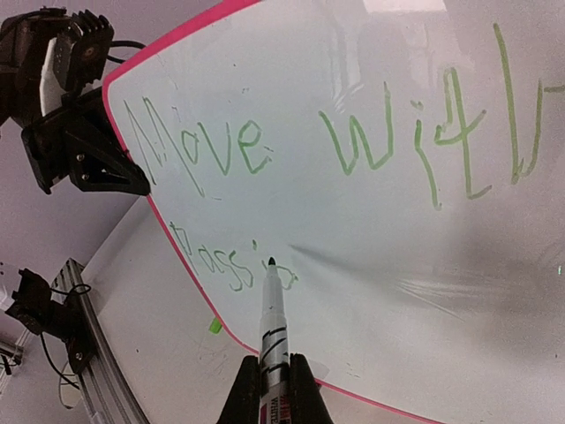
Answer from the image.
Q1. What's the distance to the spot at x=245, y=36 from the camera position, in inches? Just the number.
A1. 3.7

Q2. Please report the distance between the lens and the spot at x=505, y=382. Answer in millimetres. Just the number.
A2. 110

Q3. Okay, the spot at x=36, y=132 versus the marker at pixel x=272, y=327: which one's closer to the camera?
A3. marker at pixel x=272, y=327

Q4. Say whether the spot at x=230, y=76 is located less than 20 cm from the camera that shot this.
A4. yes

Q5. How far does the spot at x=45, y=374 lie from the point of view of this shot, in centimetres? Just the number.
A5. 44.3

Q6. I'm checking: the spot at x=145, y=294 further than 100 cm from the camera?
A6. no

